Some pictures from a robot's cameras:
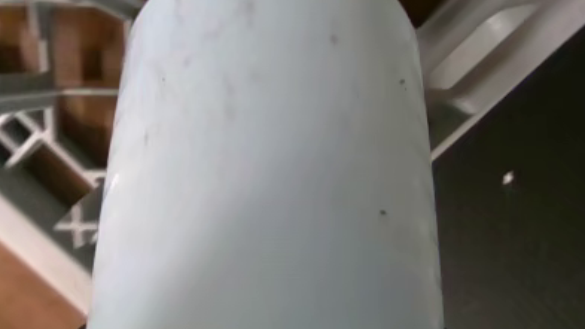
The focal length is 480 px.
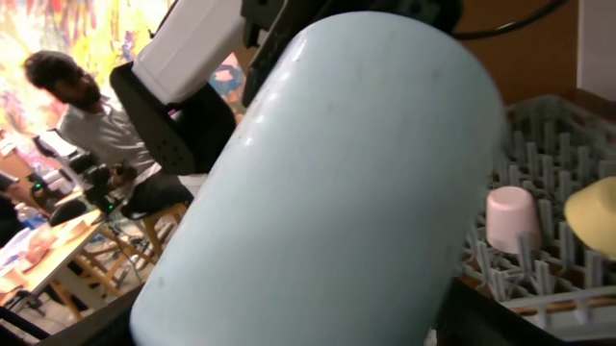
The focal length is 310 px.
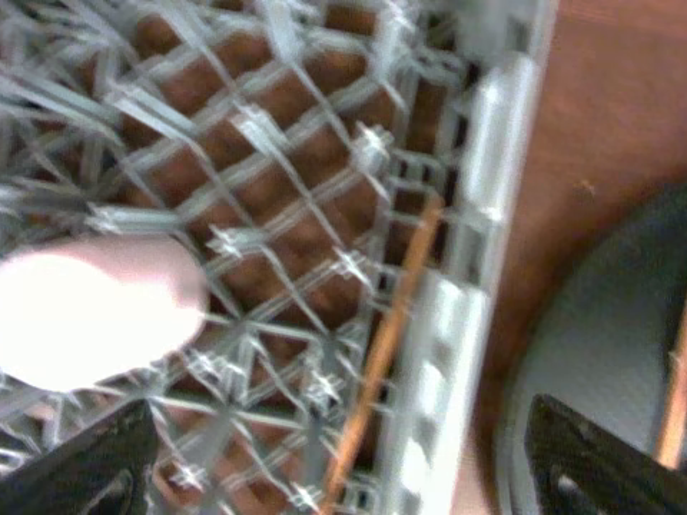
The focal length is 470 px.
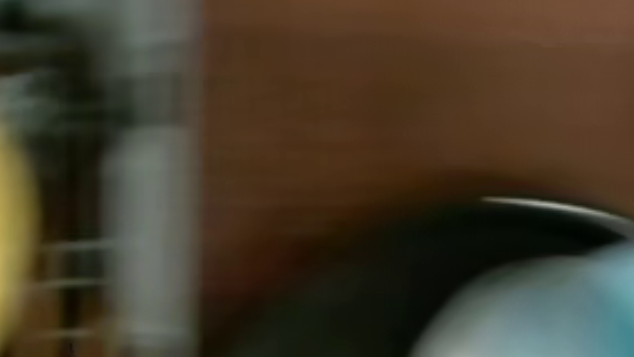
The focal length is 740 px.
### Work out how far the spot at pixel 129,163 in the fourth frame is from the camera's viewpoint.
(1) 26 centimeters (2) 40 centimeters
1

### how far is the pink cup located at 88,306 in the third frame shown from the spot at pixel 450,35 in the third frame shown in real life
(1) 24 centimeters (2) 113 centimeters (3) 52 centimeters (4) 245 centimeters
1

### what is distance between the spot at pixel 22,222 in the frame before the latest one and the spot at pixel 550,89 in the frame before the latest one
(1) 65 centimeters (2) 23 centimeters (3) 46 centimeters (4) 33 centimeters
4

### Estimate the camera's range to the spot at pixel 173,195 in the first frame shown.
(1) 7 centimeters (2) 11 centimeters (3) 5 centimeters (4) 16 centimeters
1

